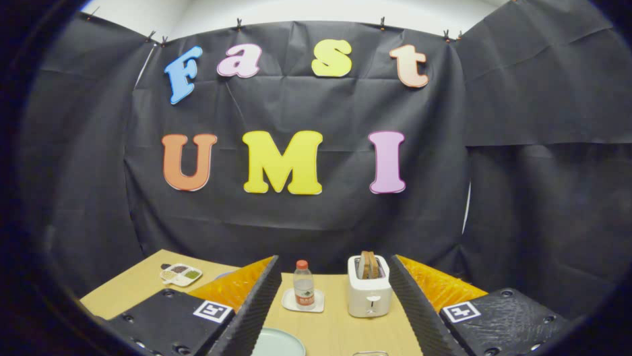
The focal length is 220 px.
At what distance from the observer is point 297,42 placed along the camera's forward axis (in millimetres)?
904

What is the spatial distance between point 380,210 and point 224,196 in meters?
0.71

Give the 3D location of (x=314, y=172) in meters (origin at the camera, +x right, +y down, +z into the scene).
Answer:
(-0.005, -0.025, 0.943)

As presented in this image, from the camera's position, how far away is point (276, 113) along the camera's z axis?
934mm

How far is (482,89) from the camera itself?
68.0cm

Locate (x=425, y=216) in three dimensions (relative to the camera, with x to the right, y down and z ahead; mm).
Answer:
(500, 210, 901)

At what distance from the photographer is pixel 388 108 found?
0.91m

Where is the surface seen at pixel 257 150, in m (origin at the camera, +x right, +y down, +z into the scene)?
(-0.264, -0.140, 0.946)

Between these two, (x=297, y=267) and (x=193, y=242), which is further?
(x=193, y=242)

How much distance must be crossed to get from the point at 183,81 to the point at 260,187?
0.82 meters

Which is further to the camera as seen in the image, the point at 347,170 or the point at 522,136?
the point at 347,170

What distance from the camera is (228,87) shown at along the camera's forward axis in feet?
3.04

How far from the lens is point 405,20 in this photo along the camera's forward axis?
2.808ft

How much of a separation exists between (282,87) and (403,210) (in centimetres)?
86.7

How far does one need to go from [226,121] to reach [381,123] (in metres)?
0.72

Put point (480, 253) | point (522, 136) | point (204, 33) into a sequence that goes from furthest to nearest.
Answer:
1. point (204, 33)
2. point (480, 253)
3. point (522, 136)

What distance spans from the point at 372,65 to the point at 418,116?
37.1 cm

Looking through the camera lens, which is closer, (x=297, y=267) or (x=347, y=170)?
(x=297, y=267)

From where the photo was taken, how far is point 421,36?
849 millimetres

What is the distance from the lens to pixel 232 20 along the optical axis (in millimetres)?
910

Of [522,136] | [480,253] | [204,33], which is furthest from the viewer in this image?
[204,33]

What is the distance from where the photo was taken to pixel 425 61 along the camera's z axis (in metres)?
0.87

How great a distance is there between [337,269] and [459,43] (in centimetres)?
149.9
